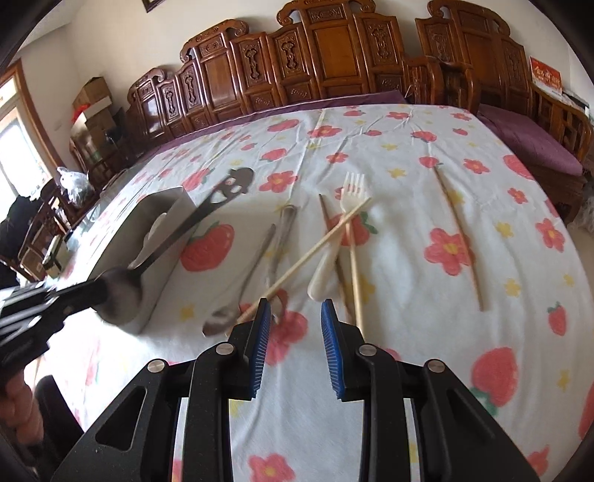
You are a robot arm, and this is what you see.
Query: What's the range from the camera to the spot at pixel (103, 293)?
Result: About 0.122 m.
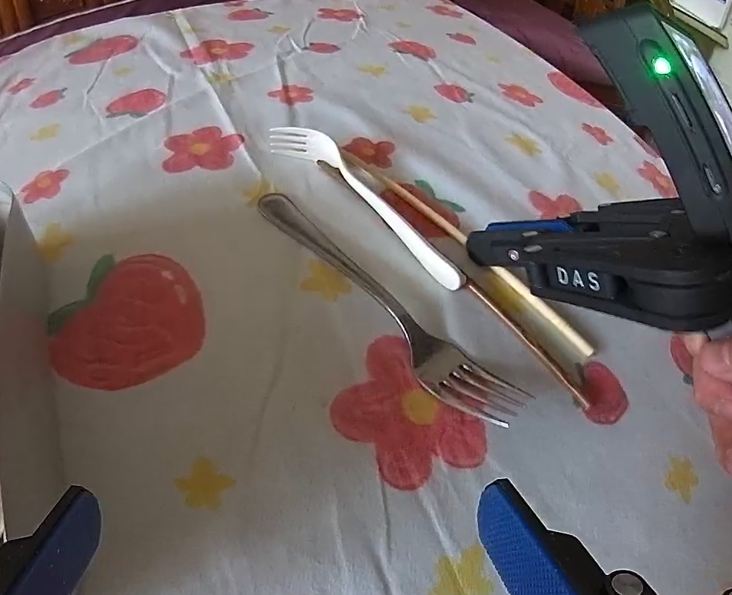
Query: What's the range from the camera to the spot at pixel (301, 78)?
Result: About 0.364 m.
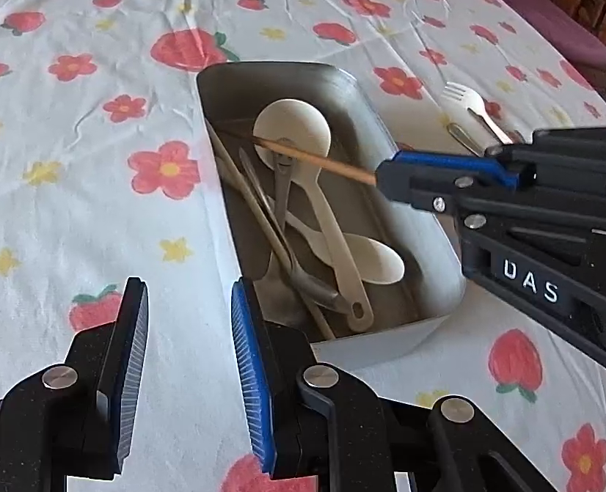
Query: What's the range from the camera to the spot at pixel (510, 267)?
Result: About 0.116 m.
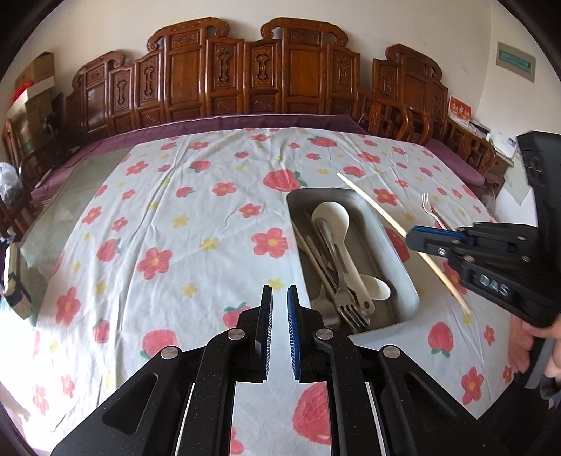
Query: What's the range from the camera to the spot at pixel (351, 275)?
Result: About 0.242 m.
